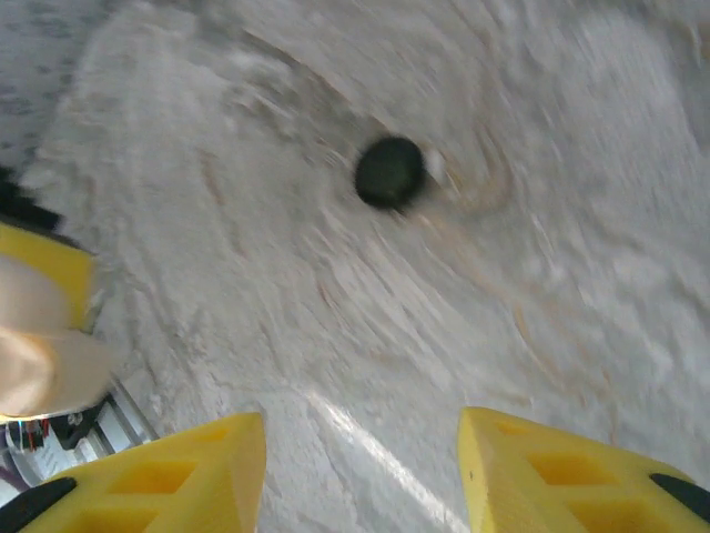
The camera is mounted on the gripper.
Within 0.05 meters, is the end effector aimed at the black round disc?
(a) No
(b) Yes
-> (b) Yes
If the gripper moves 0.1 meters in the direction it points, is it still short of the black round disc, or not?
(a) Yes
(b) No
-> (a) Yes
